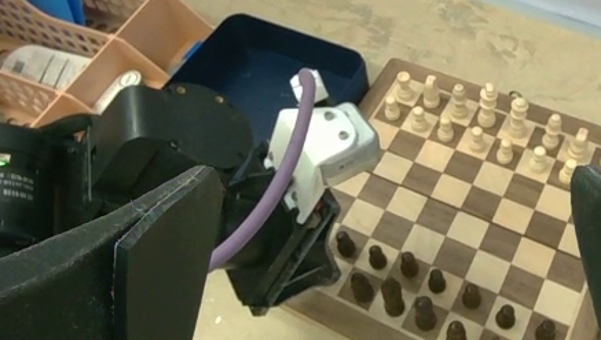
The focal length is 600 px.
**Checking: how far is point (436,207) from my camera right now in cm?**
~54.2 centimetres

**How much distance separates the camera from point (482,249) in cm?**
~51.1 centimetres

**Is the camera more than 110 centimetres away from point (490,160)? (Y/N)**
N

**I want the depth gap: how far behind point (32,208) is point (528,207) in cm?**
~19.9 centimetres

**Less than 90 centimetres between the lens and point (468,7)? (Y/N)**
Y

**Need depth of point (355,99) from the camera. Measure in cm.**
~61.9 centimetres

**Checking: how far is point (436,207) from point (482,249) in cm?**
~5.8 centimetres

